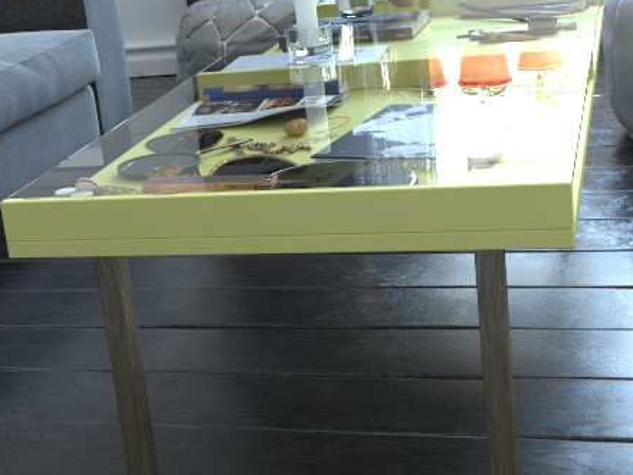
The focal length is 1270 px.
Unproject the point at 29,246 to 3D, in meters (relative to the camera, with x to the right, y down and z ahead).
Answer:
(-0.31, 0.01, 1.37)

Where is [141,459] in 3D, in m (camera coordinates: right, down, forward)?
(-0.21, 0.26, 1.49)

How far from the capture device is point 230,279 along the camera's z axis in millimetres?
2254

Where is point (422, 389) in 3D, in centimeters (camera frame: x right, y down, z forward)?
(14, 21, 176)

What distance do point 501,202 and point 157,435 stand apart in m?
0.66

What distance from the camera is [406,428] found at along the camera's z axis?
1.65 metres

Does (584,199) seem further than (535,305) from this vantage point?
Yes

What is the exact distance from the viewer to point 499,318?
1.34m

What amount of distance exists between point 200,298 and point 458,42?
5725 millimetres

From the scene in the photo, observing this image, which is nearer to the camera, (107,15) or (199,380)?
(199,380)

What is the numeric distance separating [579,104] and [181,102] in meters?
3.05

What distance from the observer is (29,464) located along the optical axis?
5.36 ft

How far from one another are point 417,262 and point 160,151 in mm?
6954

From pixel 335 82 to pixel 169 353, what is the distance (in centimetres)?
639

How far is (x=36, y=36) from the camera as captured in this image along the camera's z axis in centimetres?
285

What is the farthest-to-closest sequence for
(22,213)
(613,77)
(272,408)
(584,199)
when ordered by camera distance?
(613,77) > (584,199) > (272,408) > (22,213)

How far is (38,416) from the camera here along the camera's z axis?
1.78 meters

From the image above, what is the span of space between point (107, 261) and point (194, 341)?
1.95 ft

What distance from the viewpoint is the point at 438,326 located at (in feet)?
6.43

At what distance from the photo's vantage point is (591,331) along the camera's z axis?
1892 millimetres

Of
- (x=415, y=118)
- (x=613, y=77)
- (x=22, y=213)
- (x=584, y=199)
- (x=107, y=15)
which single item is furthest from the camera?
(x=415, y=118)

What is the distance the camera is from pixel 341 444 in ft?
5.31

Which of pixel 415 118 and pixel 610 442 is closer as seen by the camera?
pixel 610 442
